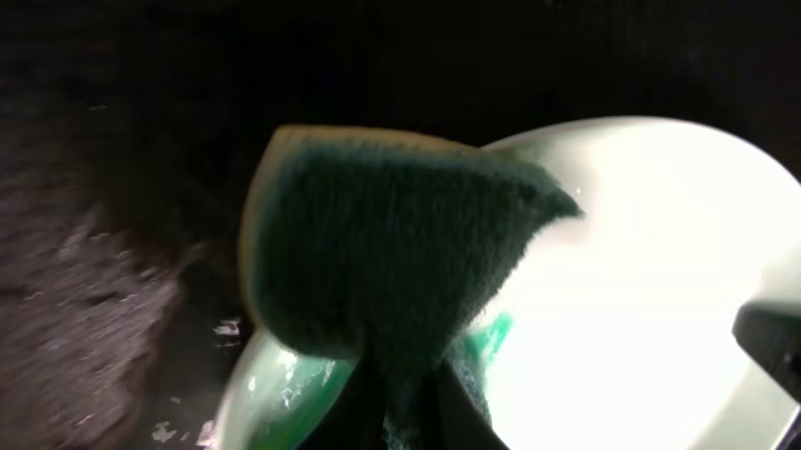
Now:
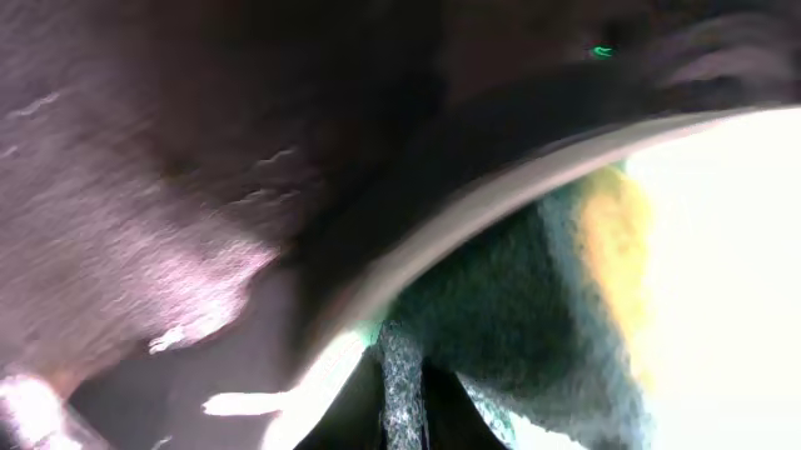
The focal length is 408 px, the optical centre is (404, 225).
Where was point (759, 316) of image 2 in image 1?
[626, 308]
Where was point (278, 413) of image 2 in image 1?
out of view
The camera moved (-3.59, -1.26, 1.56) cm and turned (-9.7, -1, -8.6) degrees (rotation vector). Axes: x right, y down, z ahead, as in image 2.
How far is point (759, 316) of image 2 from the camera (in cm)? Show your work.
In image 1: (626, 308)
Lens distortion: small
With the camera's turn undone = (626, 308) rotated by (9.7, 1, 8.6) degrees = (620, 271)
Disparity in x = 620 − 759 = -139 px
Pixels from centre = 620 − 404 = 216 px
Depth = (focal length × move right − pixels from centre × move ahead) ÷ disparity = (408 × (-3.59) − 216 × 1.56) ÷ (-139) = (-1464.72 − 336.96) ÷ (-139) = -1801.68 ÷ (-139) = 13.0 cm
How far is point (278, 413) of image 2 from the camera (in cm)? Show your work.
In image 1: out of view, so can't triangulate
Estimated depth ≈ 11.9 cm
